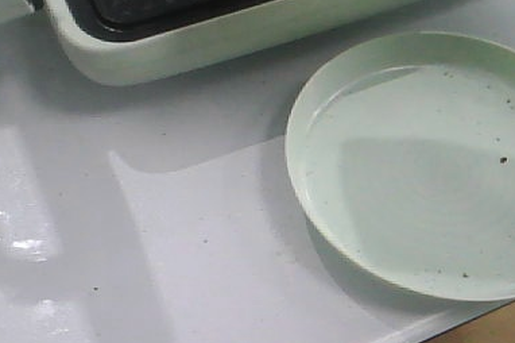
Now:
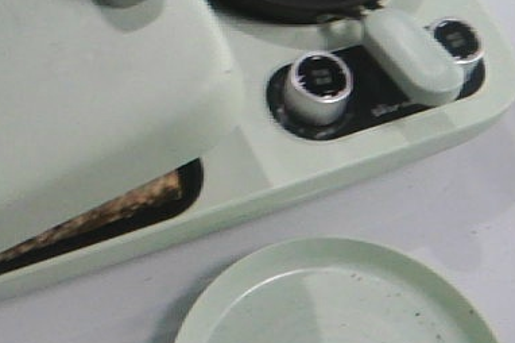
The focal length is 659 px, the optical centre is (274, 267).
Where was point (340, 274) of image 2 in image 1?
[432, 72]
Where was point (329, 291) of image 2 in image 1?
[423, 85]
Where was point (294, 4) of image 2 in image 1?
out of view
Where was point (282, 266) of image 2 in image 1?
[379, 65]
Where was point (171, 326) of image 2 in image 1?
[285, 116]
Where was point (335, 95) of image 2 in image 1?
out of view
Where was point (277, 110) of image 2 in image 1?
out of view
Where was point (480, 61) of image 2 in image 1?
out of view
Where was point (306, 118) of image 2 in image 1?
out of view
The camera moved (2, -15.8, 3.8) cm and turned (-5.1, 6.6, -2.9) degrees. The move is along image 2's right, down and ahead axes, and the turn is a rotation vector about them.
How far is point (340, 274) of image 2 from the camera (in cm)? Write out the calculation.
In image 1: (432, 72)
Lens distortion: small
With the camera's turn undone = (432, 72) rotated by (5.1, -6.6, 2.9) degrees = (368, 18)
Disparity in y = 18 - 274 = -256 px
Pixels from centre = 18 - 267 = -249 px
Depth = (focal length · move down - pixels from centre · move ahead) / disparity = (659 · (-15.8) - (-249) · 3.8) / (-256) = (-10412.2 - (-946.2)) / (-256) = -9466 / (-256) = 37.0 cm
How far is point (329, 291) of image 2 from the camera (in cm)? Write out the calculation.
In image 1: (423, 85)
Lens distortion: small
With the camera's turn undone = (423, 85) rotated by (5.1, -6.6, 2.9) degrees = (358, 31)
Disparity in y = 31 - 291 = -260 px
Pixels from centre = 31 - 267 = -236 px
Depth = (focal length · move down - pixels from centre · move ahead) / disparity = (659 · (-15.8) - (-236) · 3.8) / (-260) = (-10412.2 - (-896.8)) / (-260) = -9515.4 / (-260) = 36.6 cm
